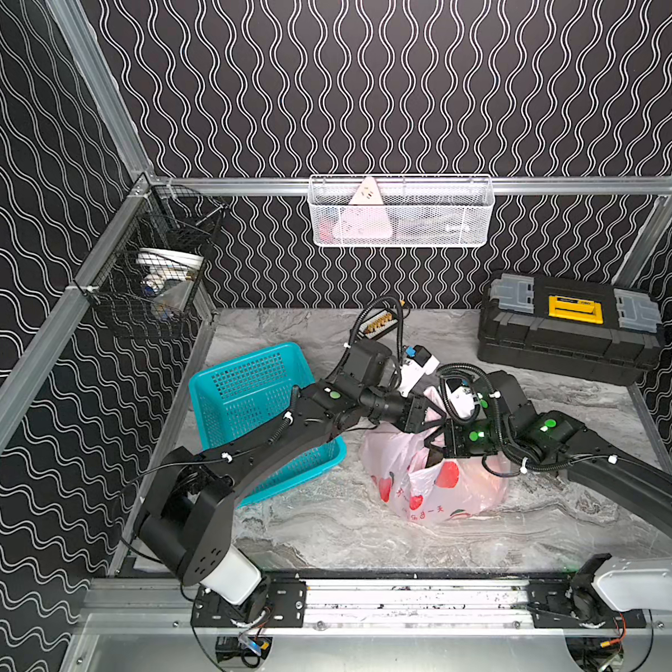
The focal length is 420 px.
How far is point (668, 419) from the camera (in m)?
0.991
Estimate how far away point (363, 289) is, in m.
1.218
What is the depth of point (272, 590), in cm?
76.9
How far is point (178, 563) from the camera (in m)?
0.439
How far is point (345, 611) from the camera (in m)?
0.760
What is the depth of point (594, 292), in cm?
103.3
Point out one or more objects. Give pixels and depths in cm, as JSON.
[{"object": "pink triangular card", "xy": [353, 222], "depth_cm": 88.9}, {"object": "aluminium base rail", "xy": [365, 606], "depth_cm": 76.9}, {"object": "black yellow toolbox", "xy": [622, 326], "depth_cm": 95.5}]
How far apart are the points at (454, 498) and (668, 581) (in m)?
0.340
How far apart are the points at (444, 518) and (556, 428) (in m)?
0.329
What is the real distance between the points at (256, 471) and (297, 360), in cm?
53.0
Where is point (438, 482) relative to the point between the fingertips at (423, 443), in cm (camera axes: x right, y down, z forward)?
3.0, 7.4, 0.0
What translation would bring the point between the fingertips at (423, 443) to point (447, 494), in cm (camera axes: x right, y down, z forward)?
4.6, 9.7, -0.2
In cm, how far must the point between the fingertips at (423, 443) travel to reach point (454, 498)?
11.4
